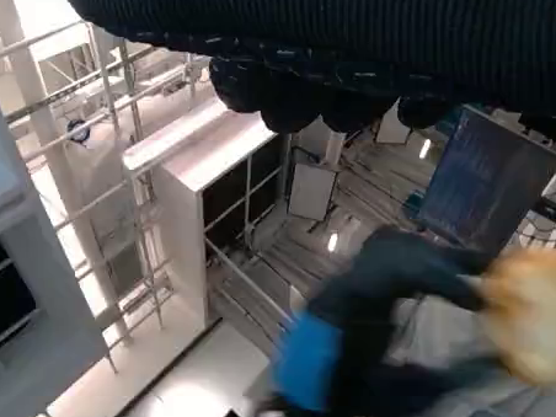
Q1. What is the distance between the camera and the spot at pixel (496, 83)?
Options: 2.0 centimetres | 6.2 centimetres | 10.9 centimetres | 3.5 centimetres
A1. 6.2 centimetres

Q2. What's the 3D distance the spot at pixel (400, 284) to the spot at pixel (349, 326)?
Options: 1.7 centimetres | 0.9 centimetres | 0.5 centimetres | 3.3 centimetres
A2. 3.3 centimetres

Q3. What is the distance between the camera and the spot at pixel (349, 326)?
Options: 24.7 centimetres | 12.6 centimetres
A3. 24.7 centimetres

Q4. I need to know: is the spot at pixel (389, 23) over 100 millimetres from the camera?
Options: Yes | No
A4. No

